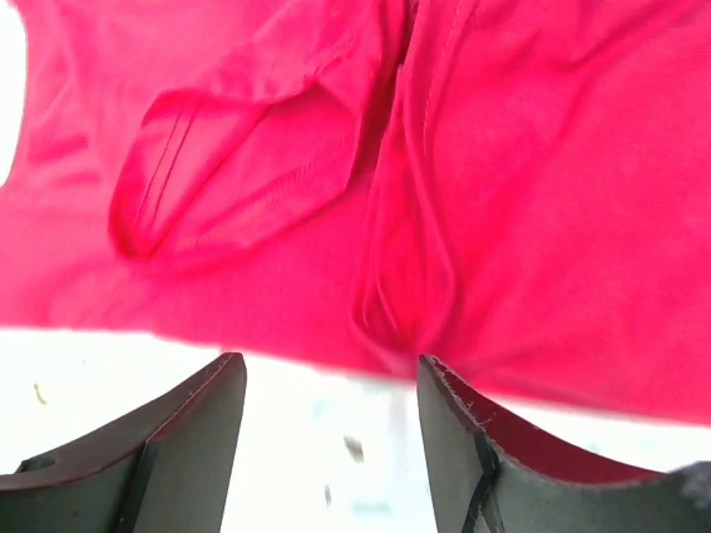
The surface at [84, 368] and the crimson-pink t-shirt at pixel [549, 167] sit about 9 inches from each other.
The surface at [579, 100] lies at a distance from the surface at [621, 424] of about 5 inches.
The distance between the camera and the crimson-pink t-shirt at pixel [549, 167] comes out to 7 inches.
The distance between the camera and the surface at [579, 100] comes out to 7 inches.
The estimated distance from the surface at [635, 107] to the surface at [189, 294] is 7 inches.
